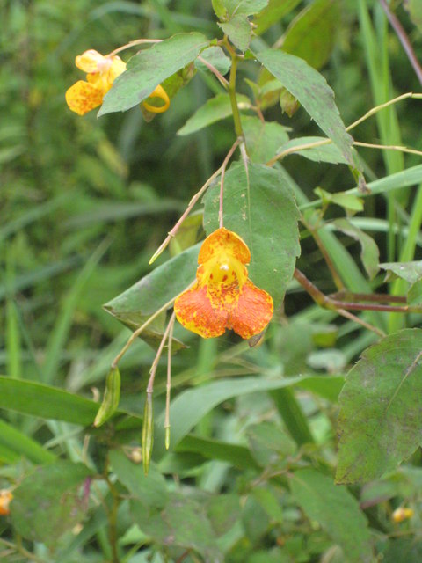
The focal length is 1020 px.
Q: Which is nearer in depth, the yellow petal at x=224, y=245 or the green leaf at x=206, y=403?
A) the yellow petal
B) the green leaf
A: A
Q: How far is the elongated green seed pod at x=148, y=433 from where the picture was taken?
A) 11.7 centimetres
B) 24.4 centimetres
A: B
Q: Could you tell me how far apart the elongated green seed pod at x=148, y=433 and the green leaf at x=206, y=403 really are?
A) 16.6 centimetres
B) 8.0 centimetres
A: B
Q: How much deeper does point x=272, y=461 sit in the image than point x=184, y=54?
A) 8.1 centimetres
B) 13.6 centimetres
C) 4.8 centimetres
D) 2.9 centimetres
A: A
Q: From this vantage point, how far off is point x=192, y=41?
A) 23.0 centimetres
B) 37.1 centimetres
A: A
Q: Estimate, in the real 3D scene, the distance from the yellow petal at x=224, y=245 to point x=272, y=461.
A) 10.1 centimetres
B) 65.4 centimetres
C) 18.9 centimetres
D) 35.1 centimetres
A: A
